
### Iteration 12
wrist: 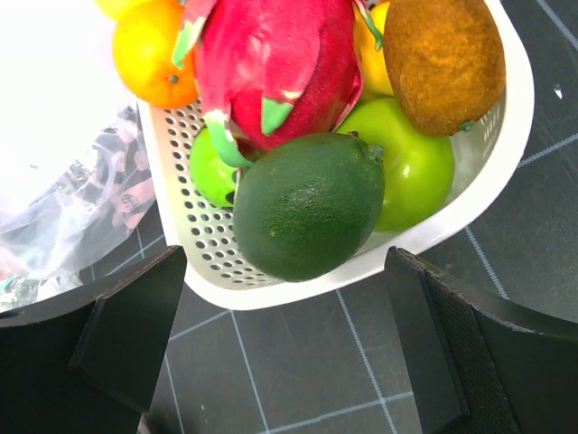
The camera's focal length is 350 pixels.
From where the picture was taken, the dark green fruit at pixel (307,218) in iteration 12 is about 5.8 inches away.

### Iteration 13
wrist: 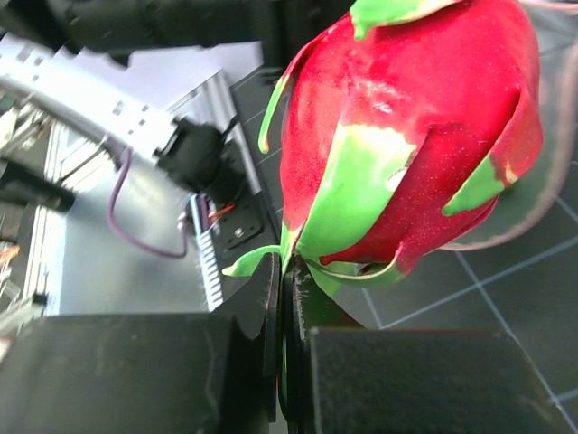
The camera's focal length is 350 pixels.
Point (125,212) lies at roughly 27.5 inches from the camera.
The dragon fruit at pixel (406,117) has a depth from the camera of 3.7 inches.
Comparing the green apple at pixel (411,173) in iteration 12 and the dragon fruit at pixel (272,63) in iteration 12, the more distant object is the green apple.
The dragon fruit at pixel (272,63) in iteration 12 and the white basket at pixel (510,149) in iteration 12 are 4.3 inches apart.
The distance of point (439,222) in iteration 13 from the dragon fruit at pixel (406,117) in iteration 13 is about 1.4 inches.
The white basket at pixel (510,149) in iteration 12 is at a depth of 5.9 inches.
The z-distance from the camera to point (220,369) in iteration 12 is 12.9 inches.
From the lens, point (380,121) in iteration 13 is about 3.8 inches away.
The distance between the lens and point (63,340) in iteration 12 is 2.8 inches.
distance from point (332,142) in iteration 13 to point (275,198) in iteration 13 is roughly 16.8 inches
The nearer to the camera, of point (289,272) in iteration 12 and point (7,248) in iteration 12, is point (289,272) in iteration 12.
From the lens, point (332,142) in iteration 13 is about 4.0 inches away.
